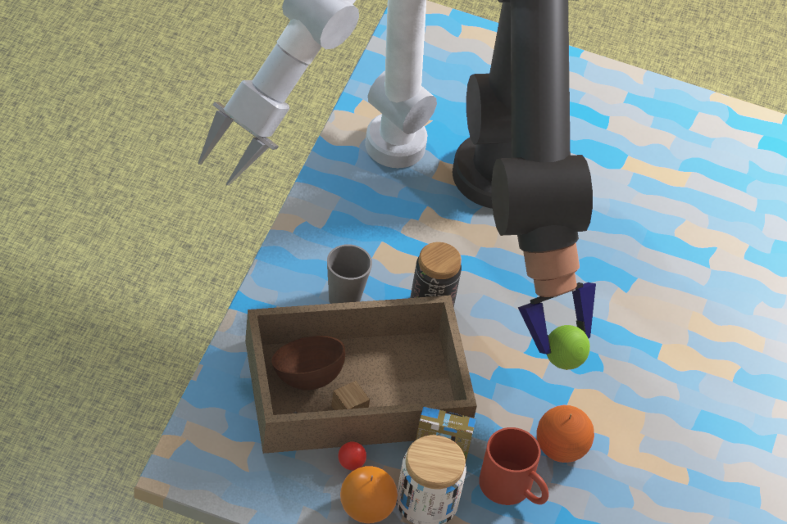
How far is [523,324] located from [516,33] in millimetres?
465

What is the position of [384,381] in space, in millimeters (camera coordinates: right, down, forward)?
(-13, 175, 3022)

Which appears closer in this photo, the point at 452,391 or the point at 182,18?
the point at 452,391

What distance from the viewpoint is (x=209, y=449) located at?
2919 mm

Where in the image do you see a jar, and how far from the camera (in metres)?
(431, 481), 2.794 metres

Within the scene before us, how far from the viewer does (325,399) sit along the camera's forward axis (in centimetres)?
299.1

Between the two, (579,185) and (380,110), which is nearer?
(579,185)

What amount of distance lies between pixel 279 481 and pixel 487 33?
979mm

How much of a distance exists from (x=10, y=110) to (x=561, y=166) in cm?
184.8

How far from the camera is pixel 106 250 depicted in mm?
4151

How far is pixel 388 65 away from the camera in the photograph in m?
3.152

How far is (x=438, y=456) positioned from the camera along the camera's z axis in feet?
9.252

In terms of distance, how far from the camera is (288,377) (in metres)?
2.943

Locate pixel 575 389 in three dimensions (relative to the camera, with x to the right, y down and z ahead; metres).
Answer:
(0.268, 0.188, 3.053)

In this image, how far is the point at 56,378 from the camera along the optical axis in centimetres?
394.1

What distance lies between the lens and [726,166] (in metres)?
3.373

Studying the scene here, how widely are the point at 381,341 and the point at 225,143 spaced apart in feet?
4.565

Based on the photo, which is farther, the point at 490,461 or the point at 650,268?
the point at 650,268
